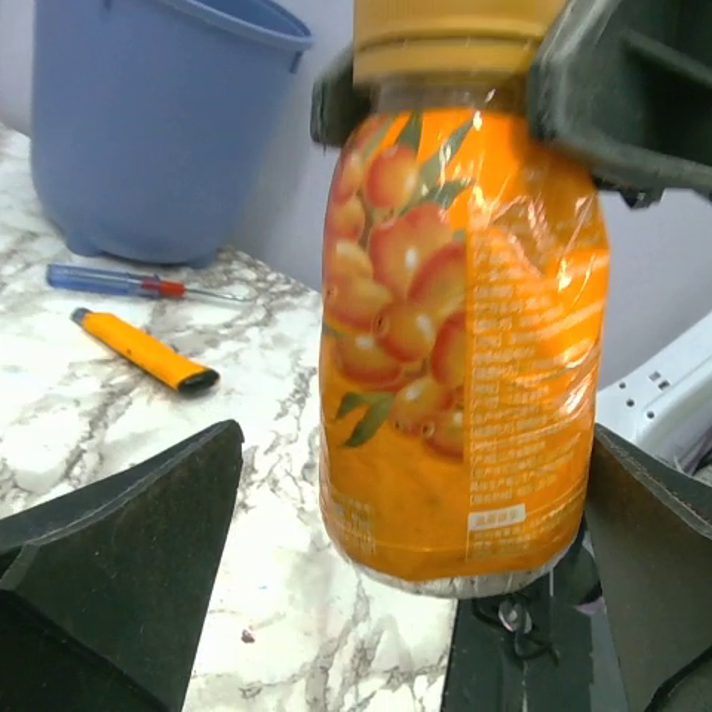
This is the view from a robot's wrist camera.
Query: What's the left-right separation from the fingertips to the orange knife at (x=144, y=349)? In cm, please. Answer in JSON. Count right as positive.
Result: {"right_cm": -24.4}
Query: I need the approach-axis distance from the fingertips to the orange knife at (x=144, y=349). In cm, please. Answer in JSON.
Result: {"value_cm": 25.1}
